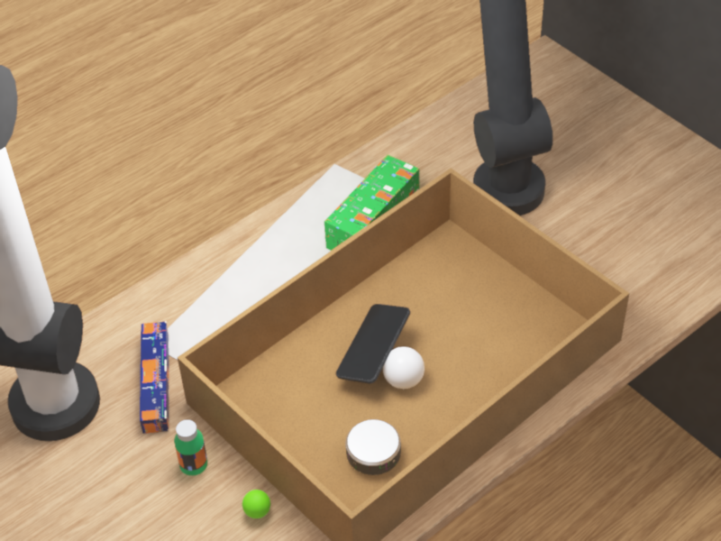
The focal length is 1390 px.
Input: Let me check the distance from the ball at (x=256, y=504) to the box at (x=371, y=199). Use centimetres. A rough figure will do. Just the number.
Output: 62
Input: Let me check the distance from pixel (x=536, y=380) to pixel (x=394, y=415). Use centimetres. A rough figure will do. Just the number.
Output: 24
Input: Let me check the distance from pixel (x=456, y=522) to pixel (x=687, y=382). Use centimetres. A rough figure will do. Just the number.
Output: 60
